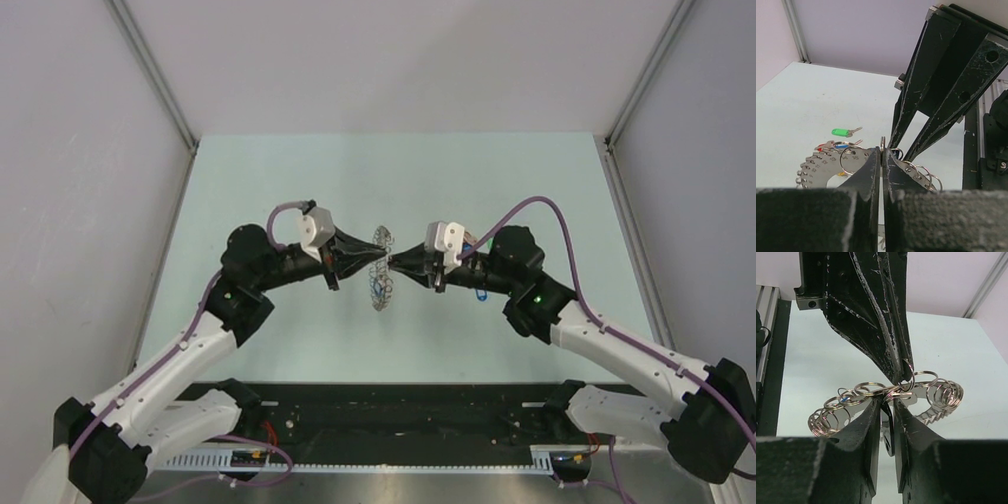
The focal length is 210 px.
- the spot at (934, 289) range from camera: 75.6 centimetres
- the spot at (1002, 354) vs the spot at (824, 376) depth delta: 22.4 centimetres
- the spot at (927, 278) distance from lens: 71.7 centimetres
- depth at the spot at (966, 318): 81.9 centimetres
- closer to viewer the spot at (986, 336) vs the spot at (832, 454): the spot at (832, 454)
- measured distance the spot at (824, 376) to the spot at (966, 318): 62.5 centimetres
